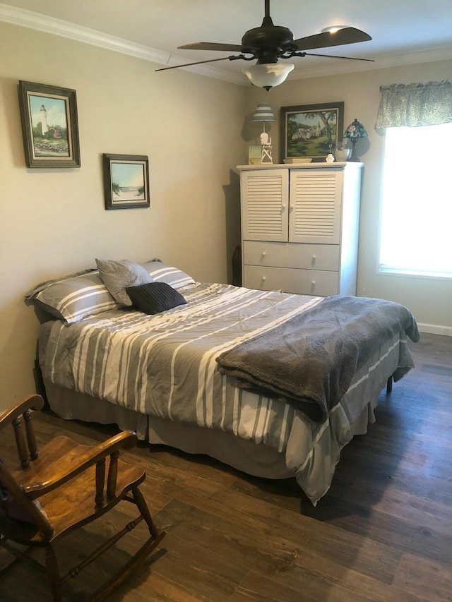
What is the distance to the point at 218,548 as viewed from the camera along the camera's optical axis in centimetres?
202

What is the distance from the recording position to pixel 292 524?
2146 mm

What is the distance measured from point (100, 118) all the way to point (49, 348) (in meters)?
1.70

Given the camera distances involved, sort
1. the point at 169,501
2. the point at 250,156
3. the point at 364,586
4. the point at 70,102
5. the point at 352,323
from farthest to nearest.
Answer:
the point at 250,156 → the point at 70,102 → the point at 352,323 → the point at 169,501 → the point at 364,586

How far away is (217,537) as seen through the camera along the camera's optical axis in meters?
2.08

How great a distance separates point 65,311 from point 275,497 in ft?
5.40

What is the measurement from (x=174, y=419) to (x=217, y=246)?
2.66 m

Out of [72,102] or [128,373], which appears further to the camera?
[72,102]

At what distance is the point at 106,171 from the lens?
358 cm

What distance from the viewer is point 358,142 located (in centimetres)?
458

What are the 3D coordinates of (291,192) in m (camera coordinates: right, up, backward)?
(0.59, 0.98, -4.35)

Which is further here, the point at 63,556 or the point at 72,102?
the point at 72,102

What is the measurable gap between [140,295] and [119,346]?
58cm

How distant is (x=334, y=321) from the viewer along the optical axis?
2.79 meters

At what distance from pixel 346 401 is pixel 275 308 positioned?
1.03 metres

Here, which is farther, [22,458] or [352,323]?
[352,323]

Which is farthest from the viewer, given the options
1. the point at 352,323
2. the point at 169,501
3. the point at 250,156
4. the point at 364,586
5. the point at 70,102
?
the point at 250,156

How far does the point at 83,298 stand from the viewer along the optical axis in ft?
10.1

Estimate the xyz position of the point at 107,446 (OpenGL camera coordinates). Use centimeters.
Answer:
(-41, -50, -166)

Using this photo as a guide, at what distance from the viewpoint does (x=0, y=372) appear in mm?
3072

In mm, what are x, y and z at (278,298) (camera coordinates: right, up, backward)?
(385, 21, -3543)

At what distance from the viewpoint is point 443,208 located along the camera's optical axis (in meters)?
4.35

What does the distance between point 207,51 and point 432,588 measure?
3.84 metres
